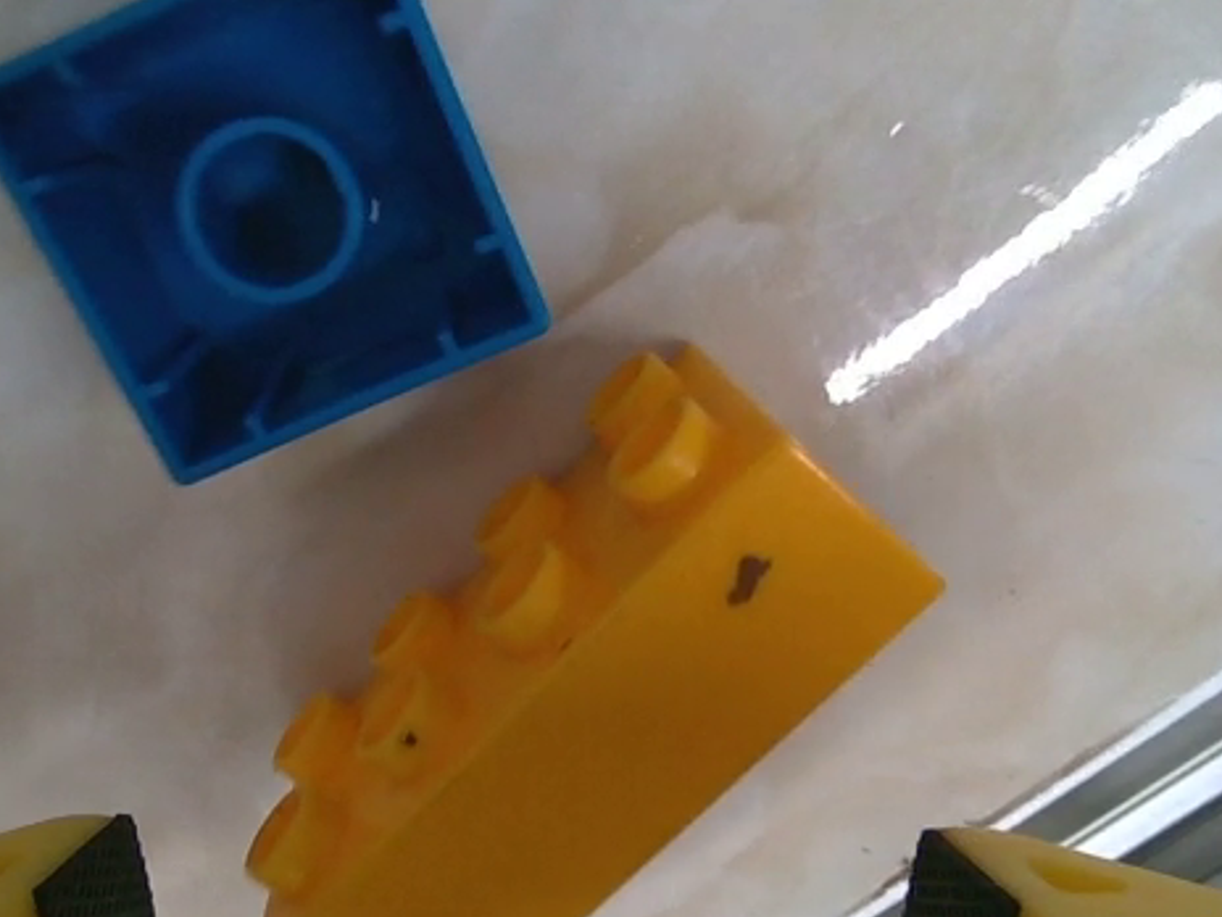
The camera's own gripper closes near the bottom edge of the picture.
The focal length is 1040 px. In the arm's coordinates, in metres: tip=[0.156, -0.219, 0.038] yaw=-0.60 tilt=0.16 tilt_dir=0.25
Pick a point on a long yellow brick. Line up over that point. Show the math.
Long yellow brick: at (591, 699)
Where the gripper would land: (528, 874)
Gap right in the picture ≈ 0.004 m
Gap up in the picture ≈ 0.022 m
Picture right, in the arm's axes = (cos(yaw), sin(yaw)) = (cos(-0.60), sin(-0.60)) = (0.825, -0.565)
Picture up, in the arm's axes = (-sin(yaw), cos(yaw)) = (0.565, 0.825)
Move = gap right × picture right + gap up × picture up = 0.004 × (0.825, -0.565) + 0.022 × (0.565, 0.825) = (0.016, 0.016) m
Target = tip + move = (0.156, -0.219) + (0.016, 0.016) = (0.172, -0.203) m
Distance to move = √(0.016² + 0.016²) = 0.023 m
Lined up already (within 0.02 m)? 0.023 ≥ 0.02, so no
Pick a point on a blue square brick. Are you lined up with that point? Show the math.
Blue square brick: at (254, 225)
Where the gripper would land: (528, 874)
Gap right in the picture ≈ -0.022 m
Gap up in the picture ≈ 0.057 m
Picture right, in the arm's axes = (cos(yaw), sin(yaw)) = (cos(-0.60), sin(-0.60)) = (0.825, -0.565)
Picture up, in the arm's axes = (-sin(yaw), cos(yaw)) = (0.565, 0.825)
Move = gap right × picture right + gap up × picture up = -0.022 × (0.825, -0.565) + 0.057 × (0.565, 0.825) = (0.014, 0.059) m
Target = tip + move = (0.156, -0.219) + (0.014, 0.059) = (0.170, -0.160) m
Distance to move = √(0.014² + 0.059²) = 0.061 m
Lined up (within 0.02 m)? 0.061 ≥ 0.02, so no
